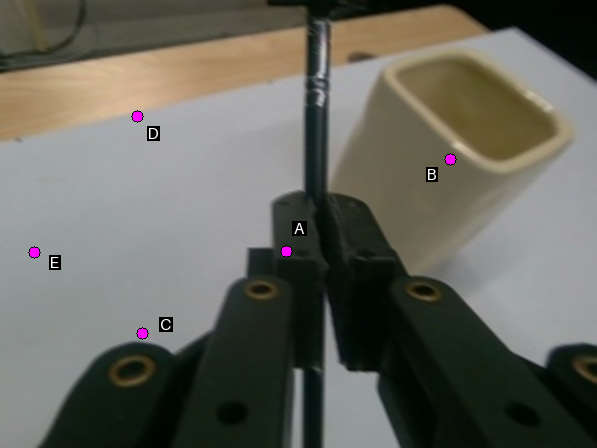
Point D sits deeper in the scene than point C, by 90 millimeters.
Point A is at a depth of 84 millimeters.
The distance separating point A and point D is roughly 254 millimeters.
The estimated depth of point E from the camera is 213 millimeters.
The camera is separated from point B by 181 millimeters.
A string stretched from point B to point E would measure 217 millimeters.
